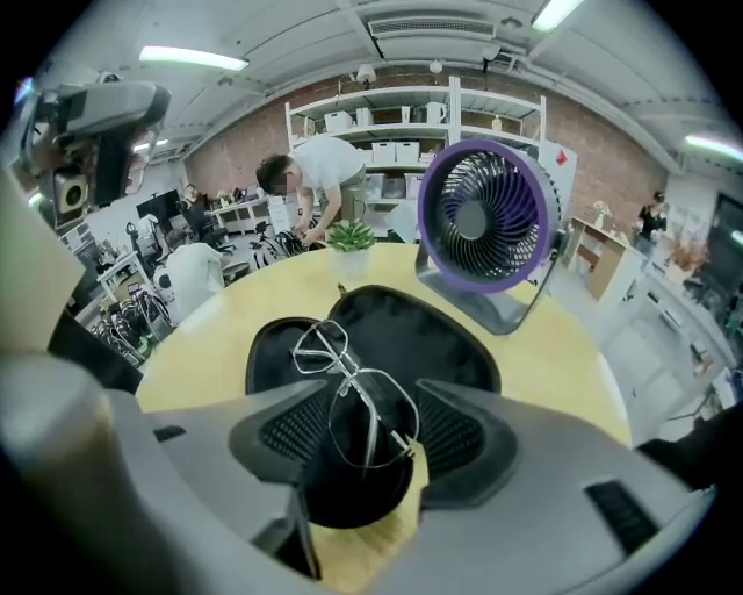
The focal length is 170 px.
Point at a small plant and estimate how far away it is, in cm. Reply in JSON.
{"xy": [351, 238], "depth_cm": 23.5}
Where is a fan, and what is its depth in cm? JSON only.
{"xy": [482, 222], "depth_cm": 14.2}
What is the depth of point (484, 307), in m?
0.196
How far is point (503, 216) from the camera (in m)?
0.136
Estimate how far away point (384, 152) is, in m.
1.622
